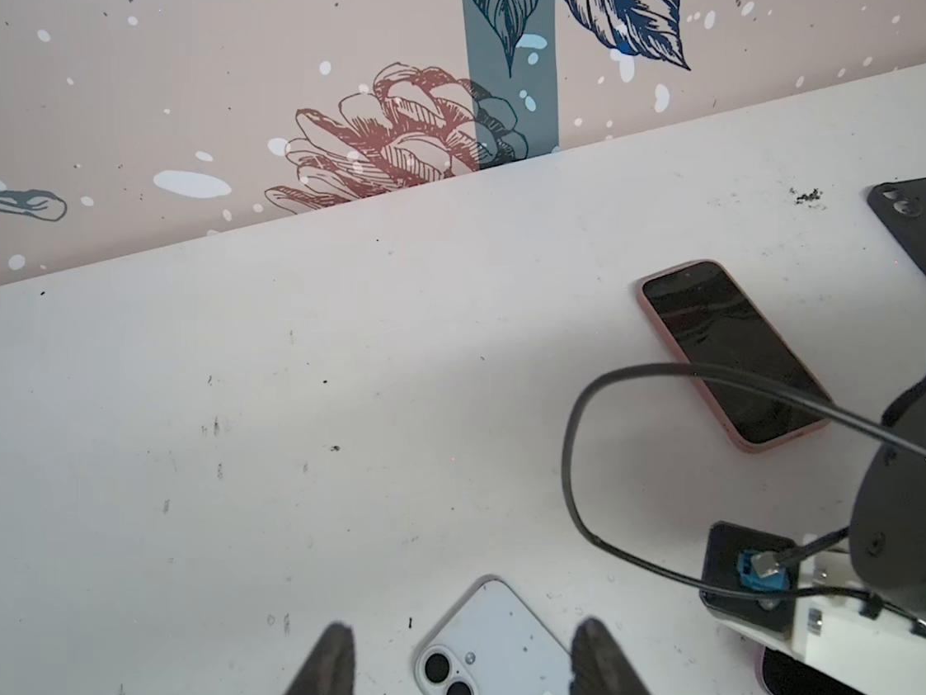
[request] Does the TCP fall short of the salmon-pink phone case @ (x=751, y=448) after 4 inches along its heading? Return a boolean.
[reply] True
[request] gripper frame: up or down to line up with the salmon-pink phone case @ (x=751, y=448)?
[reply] You'd move down.
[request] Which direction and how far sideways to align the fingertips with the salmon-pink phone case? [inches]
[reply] Maybe 7.7 inches to the right.
